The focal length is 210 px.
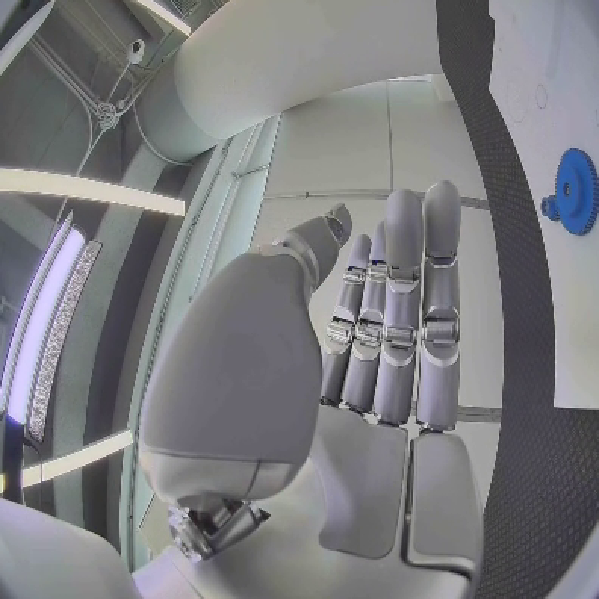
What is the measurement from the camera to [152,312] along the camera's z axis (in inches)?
50.99

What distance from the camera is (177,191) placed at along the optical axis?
171.0cm

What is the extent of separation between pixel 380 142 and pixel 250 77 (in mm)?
918

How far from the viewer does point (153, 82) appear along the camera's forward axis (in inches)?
40.50

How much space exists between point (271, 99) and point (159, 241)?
1.312 m

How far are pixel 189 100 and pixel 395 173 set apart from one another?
1489 millimetres

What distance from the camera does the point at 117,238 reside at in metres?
1.203

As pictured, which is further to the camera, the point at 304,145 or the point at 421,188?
the point at 304,145

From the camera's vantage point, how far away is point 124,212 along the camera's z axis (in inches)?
48.59

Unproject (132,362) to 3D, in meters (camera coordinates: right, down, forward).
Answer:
(-1.253, 0.394, 1.237)

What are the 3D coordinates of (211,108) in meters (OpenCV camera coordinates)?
(-0.662, -1.130, 1.193)

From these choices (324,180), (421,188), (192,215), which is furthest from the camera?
(192,215)

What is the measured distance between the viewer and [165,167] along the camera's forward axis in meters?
1.572

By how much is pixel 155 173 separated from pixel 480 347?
2.491 metres

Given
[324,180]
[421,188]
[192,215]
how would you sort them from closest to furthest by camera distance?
1. [421,188]
2. [324,180]
3. [192,215]

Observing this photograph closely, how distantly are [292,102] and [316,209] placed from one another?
68.1cm

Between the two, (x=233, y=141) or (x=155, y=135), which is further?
(x=233, y=141)

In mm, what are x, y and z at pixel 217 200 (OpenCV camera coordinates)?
(-795, -757, 1804)

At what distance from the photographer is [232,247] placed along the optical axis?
168.5 centimetres

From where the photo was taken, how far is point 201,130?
4.475ft

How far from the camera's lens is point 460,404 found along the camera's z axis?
2.213 feet

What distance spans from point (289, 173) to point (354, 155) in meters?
0.470

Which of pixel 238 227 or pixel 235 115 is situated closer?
pixel 235 115
